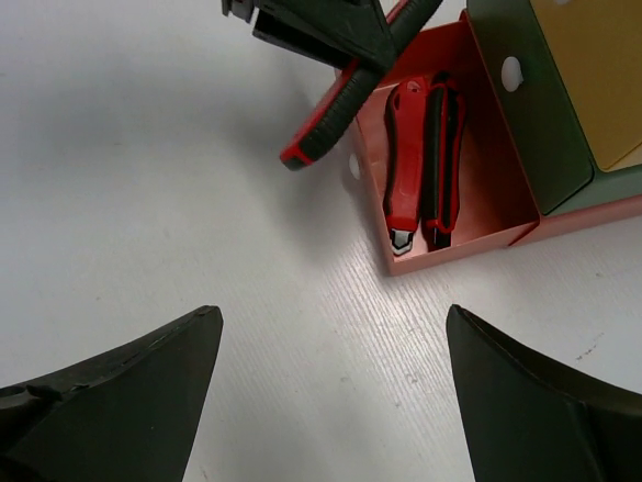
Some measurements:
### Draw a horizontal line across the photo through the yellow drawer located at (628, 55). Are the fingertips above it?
No

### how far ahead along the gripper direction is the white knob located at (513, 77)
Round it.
19 centimeters

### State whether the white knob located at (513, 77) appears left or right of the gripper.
Right

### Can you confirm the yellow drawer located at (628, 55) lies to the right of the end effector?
Yes

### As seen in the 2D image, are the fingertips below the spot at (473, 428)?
No

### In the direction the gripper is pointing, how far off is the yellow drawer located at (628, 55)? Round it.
11 centimeters

